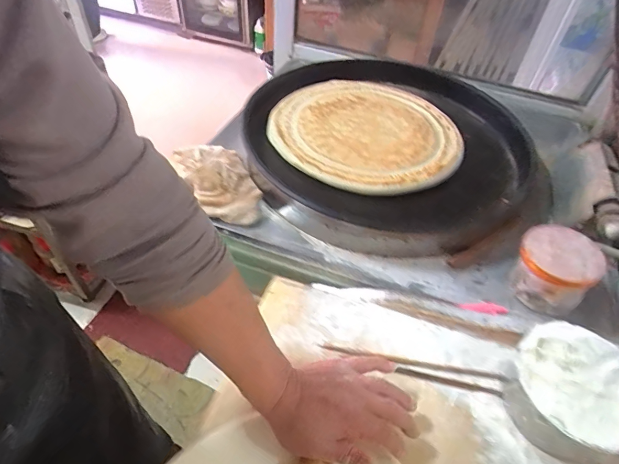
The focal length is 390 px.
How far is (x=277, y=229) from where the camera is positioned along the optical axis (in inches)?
25.68

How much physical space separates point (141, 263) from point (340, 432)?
24.2cm

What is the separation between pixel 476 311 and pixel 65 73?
0.507 m

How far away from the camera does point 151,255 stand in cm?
31.5

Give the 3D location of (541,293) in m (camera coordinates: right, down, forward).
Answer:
(0.315, 0.083, 0.536)

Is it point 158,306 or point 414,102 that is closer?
point 158,306

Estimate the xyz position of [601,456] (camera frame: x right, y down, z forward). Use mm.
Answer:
(318, 244, 430)

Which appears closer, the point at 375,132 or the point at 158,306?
the point at 158,306

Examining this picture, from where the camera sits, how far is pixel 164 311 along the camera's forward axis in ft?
1.133

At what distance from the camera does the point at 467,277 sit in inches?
23.70

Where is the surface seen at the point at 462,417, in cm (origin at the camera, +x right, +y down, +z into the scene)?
(17.8, 21.5, 45.9)

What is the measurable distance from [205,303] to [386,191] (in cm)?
41.2

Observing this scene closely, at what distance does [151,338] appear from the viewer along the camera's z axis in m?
1.381

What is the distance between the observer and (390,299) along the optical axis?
1.798 ft

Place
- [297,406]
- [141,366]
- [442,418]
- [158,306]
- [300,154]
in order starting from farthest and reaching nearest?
[141,366]
[300,154]
[442,418]
[297,406]
[158,306]

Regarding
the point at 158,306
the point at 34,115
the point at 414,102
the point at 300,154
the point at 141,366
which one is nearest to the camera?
the point at 34,115

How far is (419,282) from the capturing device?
0.589 meters

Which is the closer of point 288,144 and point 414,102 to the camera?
point 288,144

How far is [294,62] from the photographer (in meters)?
1.083

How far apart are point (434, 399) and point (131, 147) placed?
42.4 cm

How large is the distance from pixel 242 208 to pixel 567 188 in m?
0.560

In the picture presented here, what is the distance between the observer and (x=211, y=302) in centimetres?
34.7

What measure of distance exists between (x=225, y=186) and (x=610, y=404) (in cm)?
57.6
